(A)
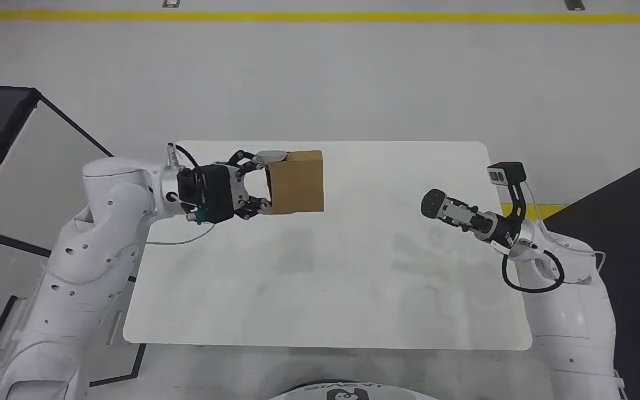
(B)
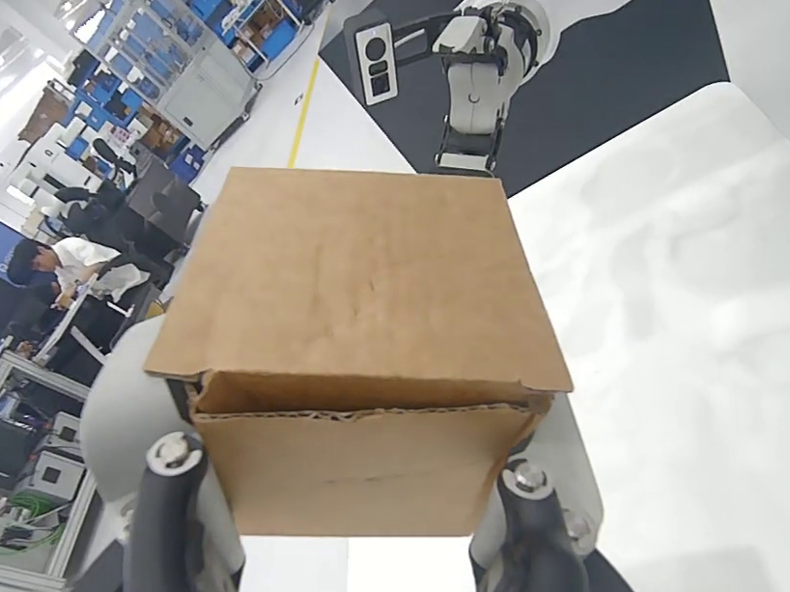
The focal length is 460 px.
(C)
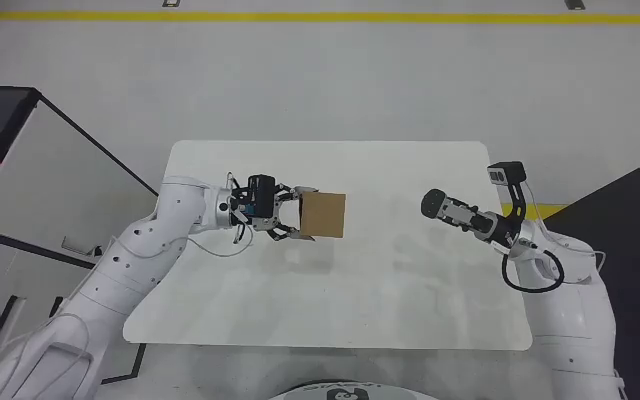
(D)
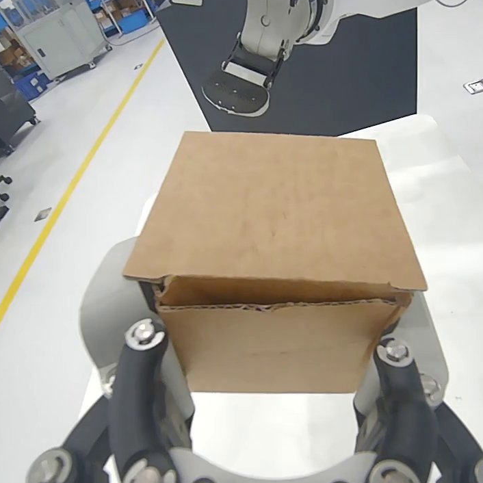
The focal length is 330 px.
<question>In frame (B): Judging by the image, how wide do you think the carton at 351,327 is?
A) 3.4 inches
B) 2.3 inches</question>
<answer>A</answer>
